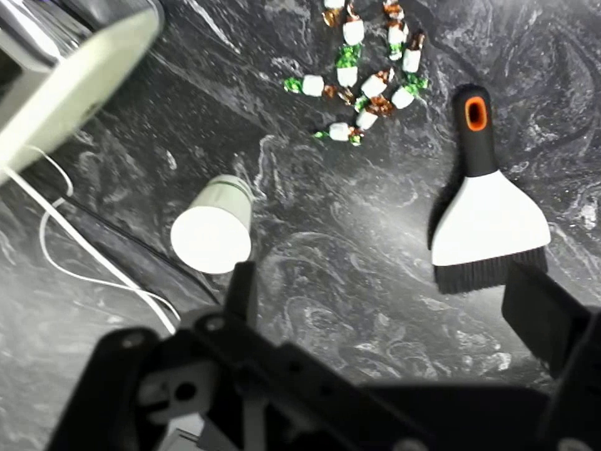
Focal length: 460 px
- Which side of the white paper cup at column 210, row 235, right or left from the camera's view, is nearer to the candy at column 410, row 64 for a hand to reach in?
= right
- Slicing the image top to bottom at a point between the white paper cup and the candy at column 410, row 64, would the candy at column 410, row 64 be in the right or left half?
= right
